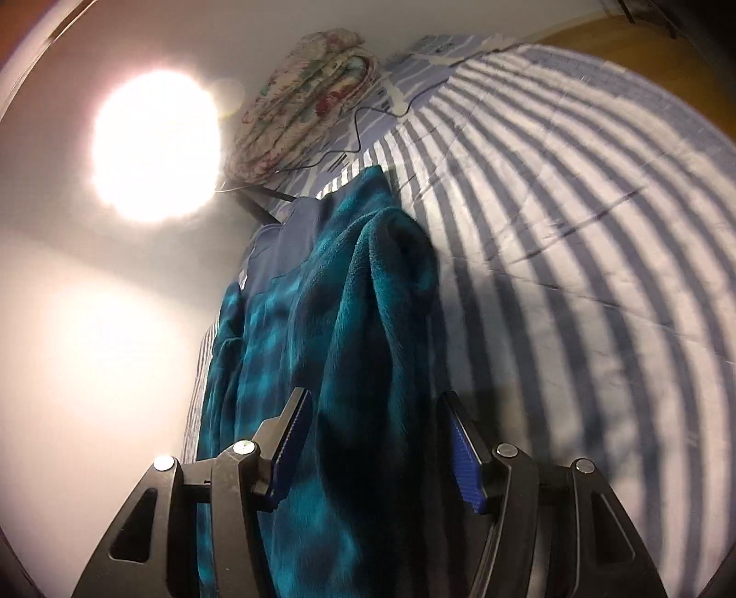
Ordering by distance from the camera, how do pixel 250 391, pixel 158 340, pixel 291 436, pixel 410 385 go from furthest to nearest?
pixel 158 340 > pixel 250 391 > pixel 410 385 > pixel 291 436

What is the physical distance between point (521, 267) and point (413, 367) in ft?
0.241

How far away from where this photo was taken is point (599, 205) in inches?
3.88

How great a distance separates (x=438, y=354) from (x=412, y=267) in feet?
0.177

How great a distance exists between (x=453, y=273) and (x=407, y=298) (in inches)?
1.59

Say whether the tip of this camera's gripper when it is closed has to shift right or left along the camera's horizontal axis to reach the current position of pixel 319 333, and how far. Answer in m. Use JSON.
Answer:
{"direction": "left", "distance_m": 0.031}

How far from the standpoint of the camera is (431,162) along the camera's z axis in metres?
0.234

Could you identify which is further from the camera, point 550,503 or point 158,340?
point 158,340

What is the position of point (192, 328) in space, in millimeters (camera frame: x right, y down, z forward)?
(-522, 43, 728)

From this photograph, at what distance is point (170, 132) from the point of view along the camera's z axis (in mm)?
363

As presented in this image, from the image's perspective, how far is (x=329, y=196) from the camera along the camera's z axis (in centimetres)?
36.2

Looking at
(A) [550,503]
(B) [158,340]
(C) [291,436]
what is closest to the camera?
(A) [550,503]

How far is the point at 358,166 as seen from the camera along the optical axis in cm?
37.7

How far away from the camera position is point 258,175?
979mm

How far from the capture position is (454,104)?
25.0cm

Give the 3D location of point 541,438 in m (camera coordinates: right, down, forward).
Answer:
(0.066, 0.048, 0.088)

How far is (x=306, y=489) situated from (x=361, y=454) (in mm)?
63

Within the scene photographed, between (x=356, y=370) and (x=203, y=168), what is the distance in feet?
1.682

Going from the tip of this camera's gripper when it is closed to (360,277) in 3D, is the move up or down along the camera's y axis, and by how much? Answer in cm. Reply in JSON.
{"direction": "up", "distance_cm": 5.6}

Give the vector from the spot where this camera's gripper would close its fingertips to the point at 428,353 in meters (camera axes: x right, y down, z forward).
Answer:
(0.030, -0.015, 0.019)

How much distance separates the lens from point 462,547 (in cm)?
8.3

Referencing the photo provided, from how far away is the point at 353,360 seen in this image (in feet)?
0.430

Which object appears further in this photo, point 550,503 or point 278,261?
point 278,261

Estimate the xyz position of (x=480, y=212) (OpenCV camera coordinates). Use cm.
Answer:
(7.1, -6.5, 16.5)

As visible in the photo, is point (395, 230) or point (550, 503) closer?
point (550, 503)

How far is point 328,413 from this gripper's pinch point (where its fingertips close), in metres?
0.022

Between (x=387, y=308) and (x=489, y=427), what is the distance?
72 millimetres
